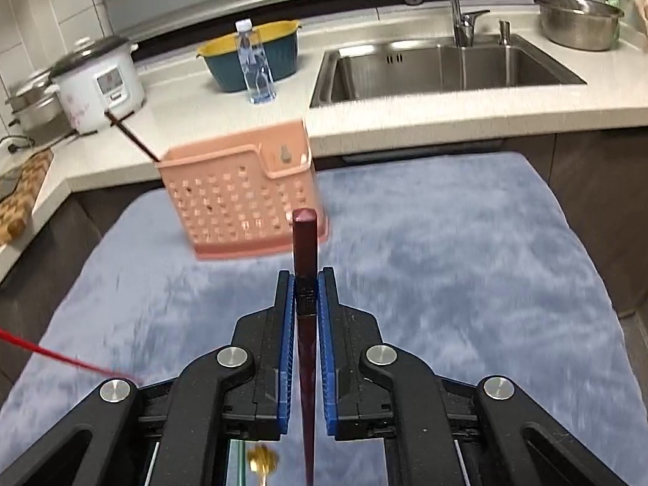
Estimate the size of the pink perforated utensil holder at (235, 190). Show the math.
True span ≈ 15.9 cm
Opposite edges: (229, 135), (257, 256)
Span in pixels = √((257 - 229)² + (256 - 135)²) = 124 px
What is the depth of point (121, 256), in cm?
53.8
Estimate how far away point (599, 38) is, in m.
0.703
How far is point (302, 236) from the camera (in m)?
0.106
